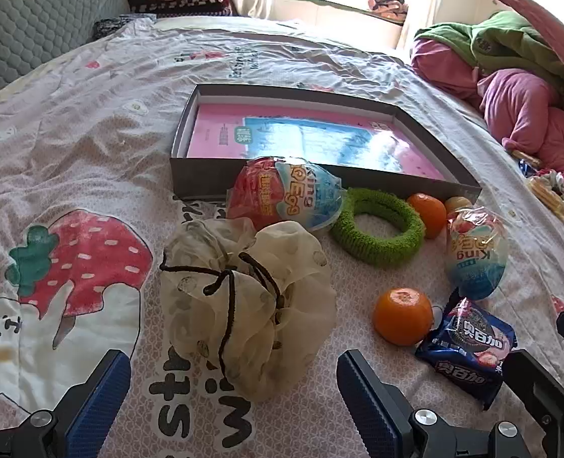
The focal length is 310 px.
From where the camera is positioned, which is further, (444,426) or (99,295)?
(99,295)

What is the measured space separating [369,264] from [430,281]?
0.05 metres

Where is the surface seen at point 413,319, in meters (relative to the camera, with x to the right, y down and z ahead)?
(0.078, 0.050, 0.165)

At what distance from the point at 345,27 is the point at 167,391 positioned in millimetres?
3156

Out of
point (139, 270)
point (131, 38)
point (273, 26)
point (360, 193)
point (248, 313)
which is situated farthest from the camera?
point (273, 26)

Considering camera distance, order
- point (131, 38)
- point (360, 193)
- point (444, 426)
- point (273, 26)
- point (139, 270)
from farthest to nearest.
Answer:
1. point (273, 26)
2. point (131, 38)
3. point (360, 193)
4. point (139, 270)
5. point (444, 426)

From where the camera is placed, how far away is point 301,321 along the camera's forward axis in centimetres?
13.3

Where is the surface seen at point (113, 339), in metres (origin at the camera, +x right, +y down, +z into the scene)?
(-0.088, 0.057, 0.139)

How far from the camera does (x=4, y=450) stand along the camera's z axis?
38 millimetres

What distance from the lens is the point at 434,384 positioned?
0.15 metres

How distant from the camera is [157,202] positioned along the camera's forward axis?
0.738 feet

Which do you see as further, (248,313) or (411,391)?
(411,391)

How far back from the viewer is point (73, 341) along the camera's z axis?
13.2cm

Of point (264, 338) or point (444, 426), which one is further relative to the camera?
point (264, 338)

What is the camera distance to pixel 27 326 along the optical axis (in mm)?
132

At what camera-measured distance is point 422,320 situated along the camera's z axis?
0.17m

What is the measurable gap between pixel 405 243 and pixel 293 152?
0.504 ft

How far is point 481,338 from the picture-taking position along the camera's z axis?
0.519 feet

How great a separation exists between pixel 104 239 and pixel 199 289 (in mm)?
97

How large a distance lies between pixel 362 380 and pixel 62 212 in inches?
8.84

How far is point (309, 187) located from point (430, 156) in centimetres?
25.5

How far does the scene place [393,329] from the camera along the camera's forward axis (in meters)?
0.17

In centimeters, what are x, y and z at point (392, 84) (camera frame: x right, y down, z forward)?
(25.7, -33.0, 62.2)
